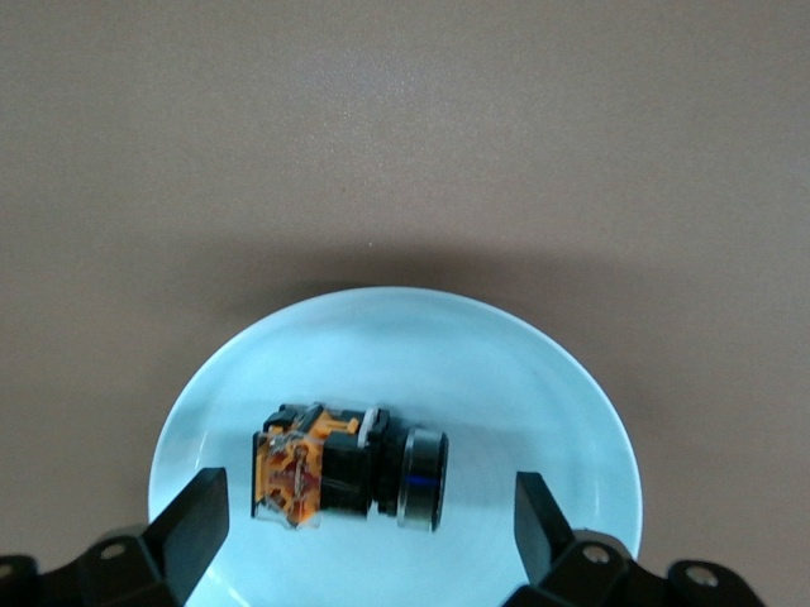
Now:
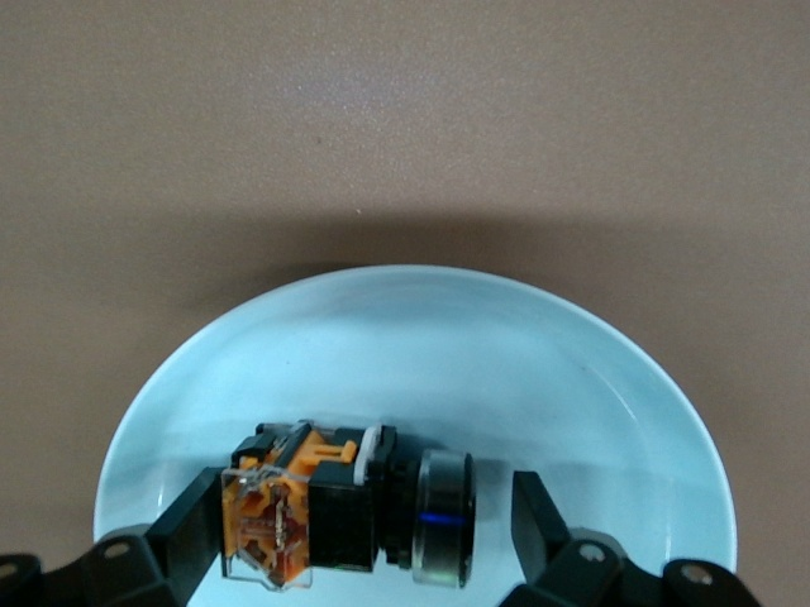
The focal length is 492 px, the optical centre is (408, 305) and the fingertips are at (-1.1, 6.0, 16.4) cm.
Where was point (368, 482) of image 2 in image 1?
[368, 447]
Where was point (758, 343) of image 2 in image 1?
[668, 359]
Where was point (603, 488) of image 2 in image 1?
[546, 467]
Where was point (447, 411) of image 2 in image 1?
[428, 400]
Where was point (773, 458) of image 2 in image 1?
[678, 451]
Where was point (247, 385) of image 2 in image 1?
[275, 373]
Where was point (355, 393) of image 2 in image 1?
[358, 384]
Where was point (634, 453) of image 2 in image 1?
[571, 442]
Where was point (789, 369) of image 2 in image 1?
[690, 381]
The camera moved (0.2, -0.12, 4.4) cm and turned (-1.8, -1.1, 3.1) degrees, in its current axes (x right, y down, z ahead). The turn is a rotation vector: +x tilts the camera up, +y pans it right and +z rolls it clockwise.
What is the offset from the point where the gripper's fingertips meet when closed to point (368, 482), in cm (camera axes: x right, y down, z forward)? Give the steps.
Match in image 1: (368, 447)
Lens distortion: small
With the camera's turn undone = (368, 447) rotated by (1.8, 1.1, -3.1) degrees = (385, 432)
Disparity in y = 432 - 482 = -50 px
Pixels from centre = 432 - 305 = 127 px
Depth = (focal length × move down - pixels from centre × move ahead) / disparity = (492 × (-0.12) - 127 × 4.4) / (-50) = (-59.04 - 558.8) / (-50) = -617.84 / (-50) = 12.4 cm
Right of the camera = (x - centre x) × depth / focal length = (368 - 408) × 12.4 / 492 = -1.0 cm
Down from the camera = (y - centre y) × depth / focal length = (482 - 305) × 12.4 / 492 = 4.5 cm
From the fingertips = (right, down, depth) - fingertips = (-1.0, 4.5, 12.4) - (-1.1, 6.0, 16.4) = (0.1, -1.5, -4.0) cm
Would the fingertips close on that exact spot? no
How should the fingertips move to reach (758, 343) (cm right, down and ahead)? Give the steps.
Match in image 1: (668, 359)
Lens distortion: small
With the camera's turn undone = (668, 359) rotated by (1.8, 1.1, -3.1) degrees = (682, 329)
Disparity in x = 682 - 758 = -76 px
Pixels from centre = 682 - 408 = 274 px
Depth = (focal length × move right - pixels from centre × move ahead) / disparity = (492 × 0.2 - 274 × 4.4) / (-76) = (98.4 - 1205.6) / (-76) = -1107.2 / (-76) = 14.6 cm
Right of the camera ≈ 10.6 cm
Down from the camera ≈ 1.1 cm
From the fingertips = (right, down, depth) - fingertips = (10.6, 1.1, 14.6) - (-1.1, 6.0, 16.4) = (11.7, -4.9, -1.8) cm
Would the fingertips close on that exact spot? no
